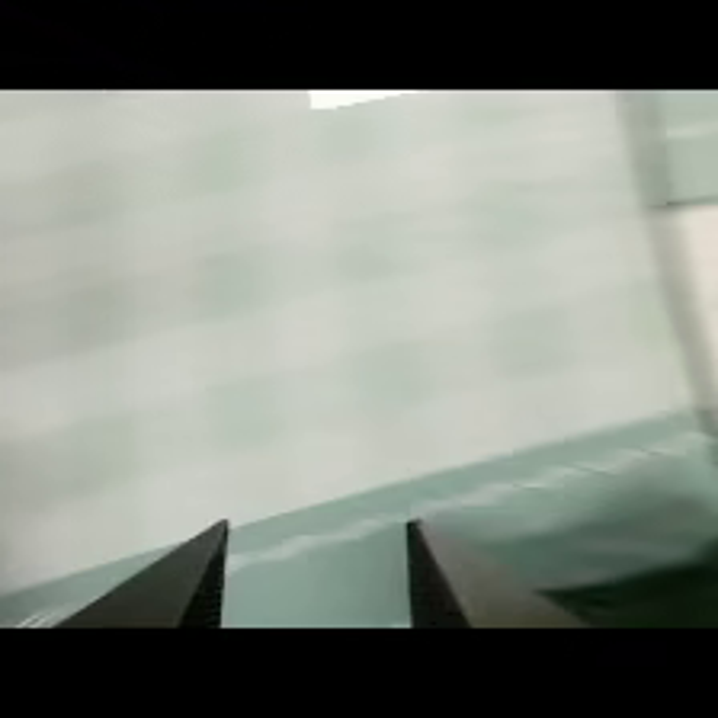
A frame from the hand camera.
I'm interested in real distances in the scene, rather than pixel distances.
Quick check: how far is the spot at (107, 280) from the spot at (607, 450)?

My estimate is 0.309 meters.

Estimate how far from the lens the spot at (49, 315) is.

I'd say 0.442 meters.

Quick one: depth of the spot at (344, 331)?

About 0.428 meters.

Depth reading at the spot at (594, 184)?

The camera is 0.451 meters from the spot at (594, 184).

